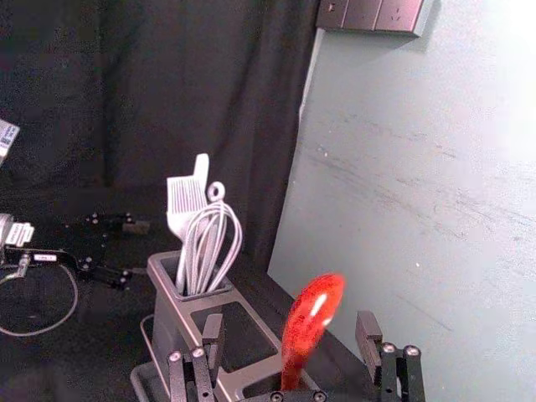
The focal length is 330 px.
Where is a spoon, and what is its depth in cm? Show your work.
Pixel: (308, 325)
Edge pixels: (287, 320), (320, 337)
Apparent size = √((320 - 287)² + (337 - 320)²) = 37 px
True size ≈ 2.3 cm
Depth = focal length · true size / apparent size = 330 · 2.3 / 37 = 20.5 cm
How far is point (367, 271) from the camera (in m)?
0.794
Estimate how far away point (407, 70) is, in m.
0.676
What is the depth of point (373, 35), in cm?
72.5
